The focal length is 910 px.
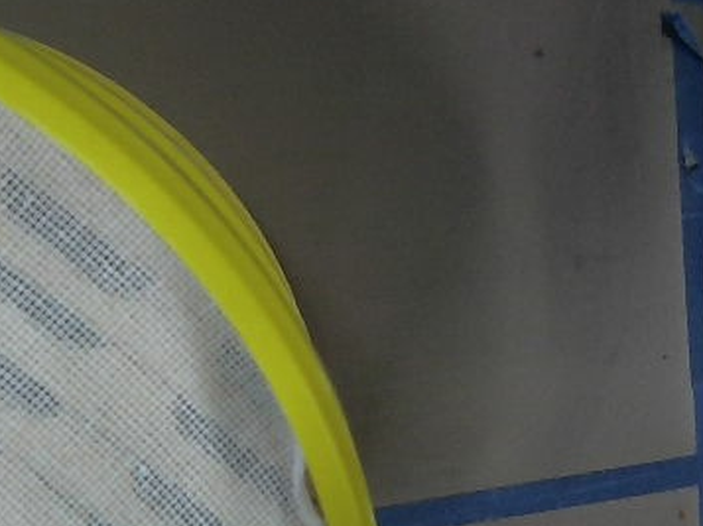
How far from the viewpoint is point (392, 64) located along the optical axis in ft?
0.809

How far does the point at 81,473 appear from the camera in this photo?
6.45 inches

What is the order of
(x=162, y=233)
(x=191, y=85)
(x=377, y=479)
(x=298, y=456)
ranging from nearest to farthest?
(x=162, y=233)
(x=298, y=456)
(x=191, y=85)
(x=377, y=479)

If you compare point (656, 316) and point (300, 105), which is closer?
point (300, 105)

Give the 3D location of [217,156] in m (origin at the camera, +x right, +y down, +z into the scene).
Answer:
(-0.036, -0.028, 0.244)

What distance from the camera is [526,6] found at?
0.818 ft

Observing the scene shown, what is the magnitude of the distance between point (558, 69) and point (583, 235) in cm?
4.6

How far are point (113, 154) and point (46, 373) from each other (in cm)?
5.7

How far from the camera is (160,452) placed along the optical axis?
0.164m

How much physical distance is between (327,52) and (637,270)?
0.107 meters

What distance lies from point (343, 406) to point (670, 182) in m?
0.112

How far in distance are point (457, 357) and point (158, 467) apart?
0.117m

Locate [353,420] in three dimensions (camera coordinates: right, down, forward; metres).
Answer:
(0.001, 0.045, 0.259)

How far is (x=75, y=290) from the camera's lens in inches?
6.19

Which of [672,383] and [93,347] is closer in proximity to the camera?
[93,347]

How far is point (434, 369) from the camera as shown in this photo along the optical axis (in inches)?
10.26

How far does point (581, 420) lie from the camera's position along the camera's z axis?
0.883 ft

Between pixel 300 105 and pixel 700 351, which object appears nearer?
pixel 300 105

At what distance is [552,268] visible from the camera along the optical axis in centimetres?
26.1

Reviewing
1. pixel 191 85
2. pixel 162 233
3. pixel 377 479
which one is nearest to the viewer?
pixel 162 233

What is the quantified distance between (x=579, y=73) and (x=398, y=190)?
58 mm

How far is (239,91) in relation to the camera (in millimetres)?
242

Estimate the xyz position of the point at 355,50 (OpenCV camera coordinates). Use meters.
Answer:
(0.001, -0.056, 0.245)
